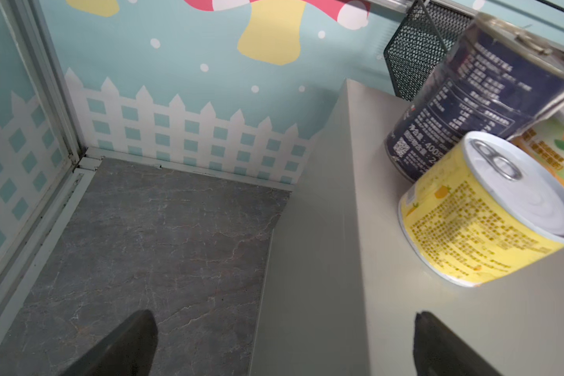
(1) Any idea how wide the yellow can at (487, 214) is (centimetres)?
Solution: roughly 9.4 centimetres
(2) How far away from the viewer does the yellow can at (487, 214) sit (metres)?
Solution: roughly 0.140 metres
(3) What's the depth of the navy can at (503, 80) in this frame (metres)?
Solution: roughly 0.159 metres
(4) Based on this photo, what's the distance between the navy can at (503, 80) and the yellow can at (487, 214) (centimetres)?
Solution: roughly 8.0 centimetres
